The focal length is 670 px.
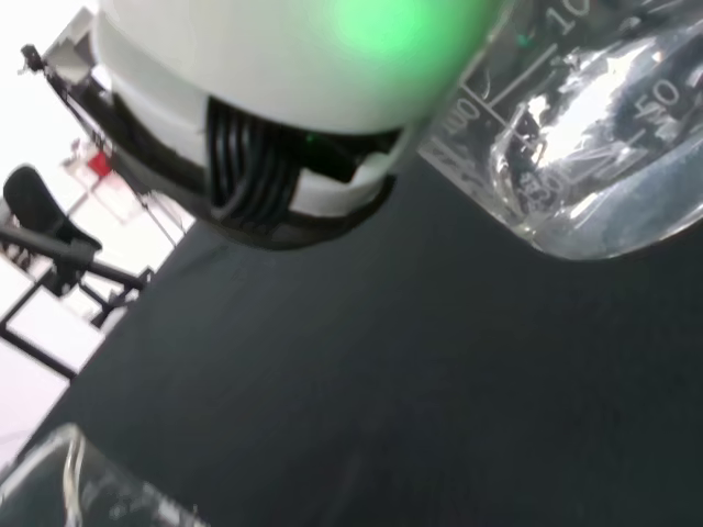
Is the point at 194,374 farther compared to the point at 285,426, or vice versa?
the point at 194,374

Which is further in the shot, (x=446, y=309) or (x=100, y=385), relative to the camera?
(x=100, y=385)

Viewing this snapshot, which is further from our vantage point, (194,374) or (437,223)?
(194,374)

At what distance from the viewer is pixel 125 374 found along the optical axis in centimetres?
60.2

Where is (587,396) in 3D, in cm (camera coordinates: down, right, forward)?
(4.5, 8.0, 23.2)

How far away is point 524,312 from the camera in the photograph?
287mm

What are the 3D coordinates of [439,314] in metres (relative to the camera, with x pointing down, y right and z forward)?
(0.025, 0.042, 0.329)

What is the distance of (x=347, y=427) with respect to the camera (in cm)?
31.2

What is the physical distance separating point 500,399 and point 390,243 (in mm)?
184

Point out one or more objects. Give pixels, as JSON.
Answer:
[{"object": "held beaker", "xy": [571, 143]}]

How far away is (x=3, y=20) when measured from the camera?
304.7 cm

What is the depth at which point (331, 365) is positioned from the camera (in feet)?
1.197

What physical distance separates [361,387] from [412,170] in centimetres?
21.1

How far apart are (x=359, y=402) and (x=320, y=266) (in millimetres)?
172

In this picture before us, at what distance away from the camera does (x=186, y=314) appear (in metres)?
0.610

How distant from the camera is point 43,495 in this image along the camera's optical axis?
26.0cm

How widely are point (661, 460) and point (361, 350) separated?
17.9cm

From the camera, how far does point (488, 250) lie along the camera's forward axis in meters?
0.342
